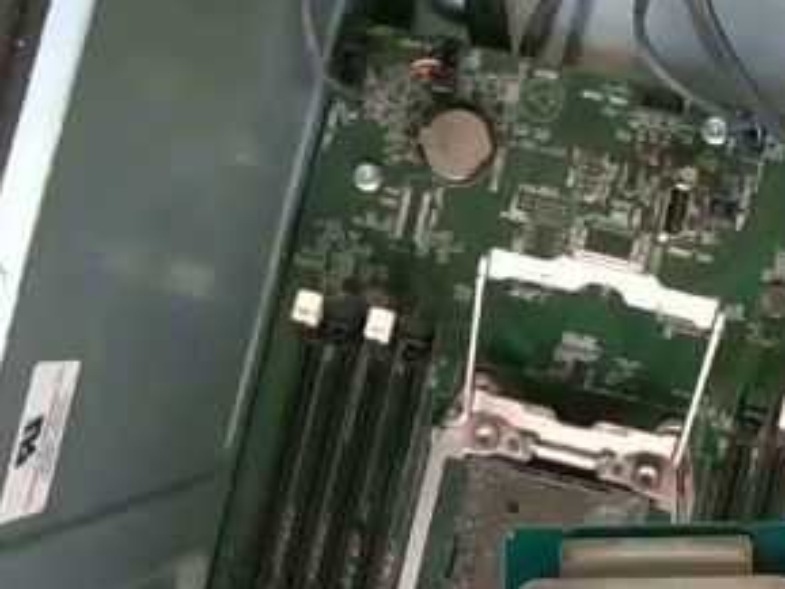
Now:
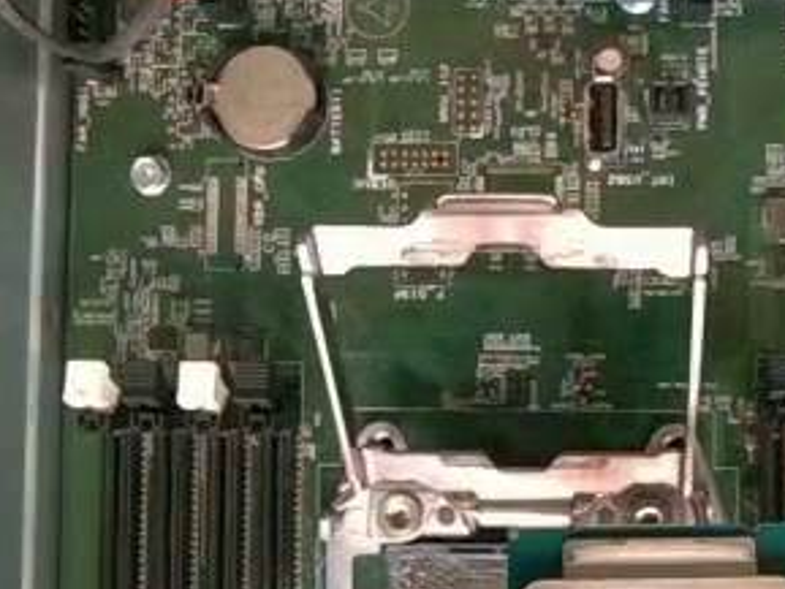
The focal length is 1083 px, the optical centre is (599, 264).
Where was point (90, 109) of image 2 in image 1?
[336, 123]
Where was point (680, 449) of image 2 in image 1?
[677, 436]
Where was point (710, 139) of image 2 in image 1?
[741, 238]
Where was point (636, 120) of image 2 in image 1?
[696, 214]
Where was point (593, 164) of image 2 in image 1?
[662, 237]
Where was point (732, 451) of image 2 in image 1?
[709, 445]
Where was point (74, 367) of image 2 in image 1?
[302, 294]
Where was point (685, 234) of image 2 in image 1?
[714, 303]
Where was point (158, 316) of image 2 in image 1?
[352, 271]
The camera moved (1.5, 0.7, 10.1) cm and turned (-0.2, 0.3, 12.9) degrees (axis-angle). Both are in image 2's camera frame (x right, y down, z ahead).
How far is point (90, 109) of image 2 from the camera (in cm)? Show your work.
Match in image 1: (336, 123)
Lens distortion: small
Without the rotation = (336, 123) rotated by (0.2, -0.3, -12.9) degrees = (305, 182)
Parallax in x = 305 - 90 = 215 px
Pixels from centre = 305 - 599 = -294 px
Depth = (focal length · move right - pixels from centre · move ahead) / parallax = (1083 · 1.5 - (-294) · 10.1) / 215 = (1624.5 - (-2969.4)) / 215 = 4593.9 / 215 = 21.4 cm
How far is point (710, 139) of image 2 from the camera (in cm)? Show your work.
Match in image 1: (741, 238)
Lens distortion: small
Without the rotation = (741, 238) rotated by (0.2, -0.3, -12.9) degrees = (725, 204)
Parallax in y = 204 - 139 = 65 px
Pixels from centre = 204 - 264 = -60 px
Depth = (focal length · move down - pixels from centre · move ahead) / parallax = (1083 · 0.7 - (-60) · 10.1) / 65 = (758.1 - (-606)) / 65 = 1364.1 / 65 = 21.0 cm
